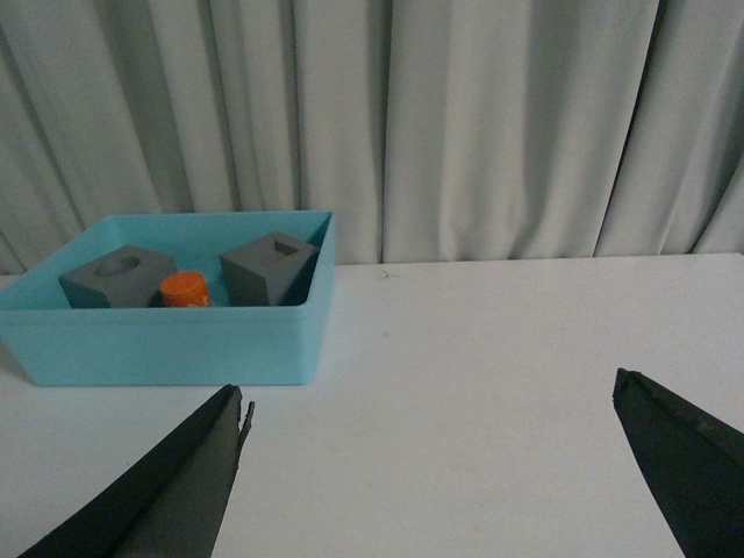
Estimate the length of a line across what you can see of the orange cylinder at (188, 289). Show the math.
Real size ≈ 4.8 cm
Endpoints: (161, 289), (207, 289)
Apparent size = 207 - 161 = 46 px
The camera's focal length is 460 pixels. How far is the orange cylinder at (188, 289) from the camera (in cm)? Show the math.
Distance from the camera = focal length × real size / apparent size = 460 × 4.8 / 46 = 48.0 cm
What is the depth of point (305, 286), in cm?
55.9
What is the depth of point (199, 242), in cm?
65.1
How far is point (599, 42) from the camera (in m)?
0.526
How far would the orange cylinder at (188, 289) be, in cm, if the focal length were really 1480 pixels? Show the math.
Distance from the camera = focal length × real size / apparent size = 1480 × 4.8 / 46 = 154.4 cm
